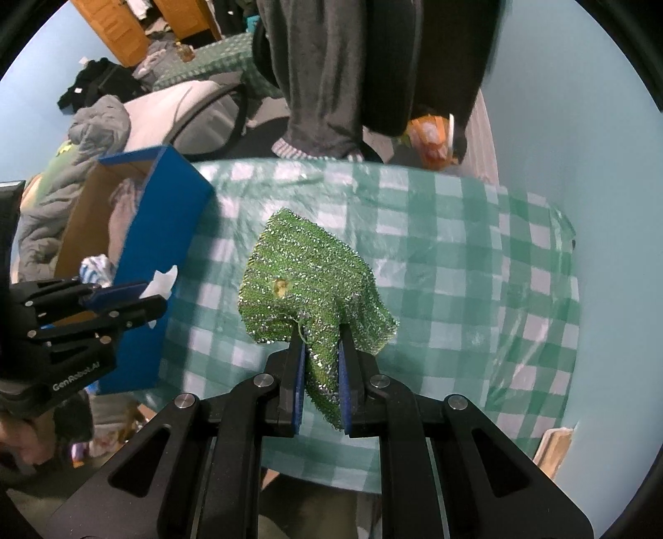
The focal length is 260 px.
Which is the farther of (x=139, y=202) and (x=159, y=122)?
(x=159, y=122)

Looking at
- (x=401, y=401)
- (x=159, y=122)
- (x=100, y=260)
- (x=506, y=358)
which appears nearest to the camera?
(x=401, y=401)

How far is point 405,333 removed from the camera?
25.1 centimetres

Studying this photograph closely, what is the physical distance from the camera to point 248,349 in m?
0.277

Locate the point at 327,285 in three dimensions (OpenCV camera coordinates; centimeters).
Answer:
(0.3, 0.8, 12.1)

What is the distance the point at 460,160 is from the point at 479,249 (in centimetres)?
89.1

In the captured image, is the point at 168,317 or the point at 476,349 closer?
the point at 476,349

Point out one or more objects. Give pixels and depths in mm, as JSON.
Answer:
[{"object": "green scourer", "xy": [303, 282], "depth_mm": 122}]

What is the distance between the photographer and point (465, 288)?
24.9 centimetres

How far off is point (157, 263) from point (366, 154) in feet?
1.617

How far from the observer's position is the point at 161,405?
27.6cm

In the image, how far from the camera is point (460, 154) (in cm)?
89.1

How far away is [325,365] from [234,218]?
0.272 m

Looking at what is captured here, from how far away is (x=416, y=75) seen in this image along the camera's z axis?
304 millimetres

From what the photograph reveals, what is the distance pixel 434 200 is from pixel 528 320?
0.615 ft

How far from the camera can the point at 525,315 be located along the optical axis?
0.224 m

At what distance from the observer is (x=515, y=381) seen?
208 millimetres

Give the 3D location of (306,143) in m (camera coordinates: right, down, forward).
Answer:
(-0.035, -0.319, 0.596)
